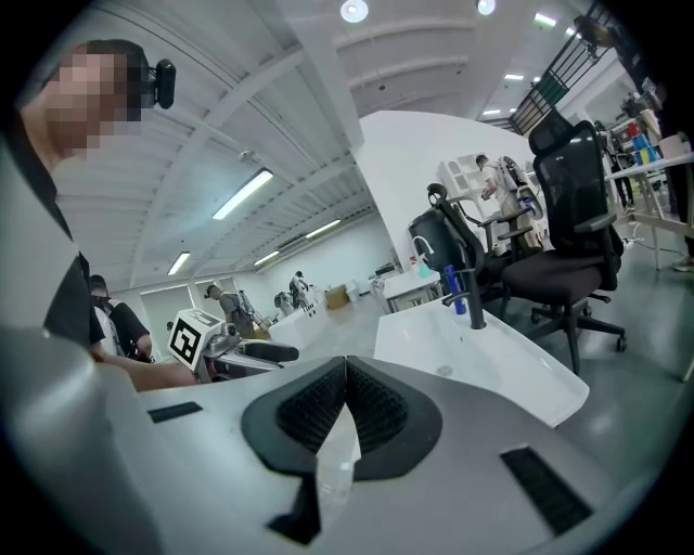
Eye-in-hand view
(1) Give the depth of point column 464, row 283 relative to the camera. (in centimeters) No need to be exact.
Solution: 41
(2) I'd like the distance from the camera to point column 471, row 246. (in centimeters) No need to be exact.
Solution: 102
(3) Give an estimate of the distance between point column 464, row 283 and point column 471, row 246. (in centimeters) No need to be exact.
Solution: 88
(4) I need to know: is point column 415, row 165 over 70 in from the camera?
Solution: yep
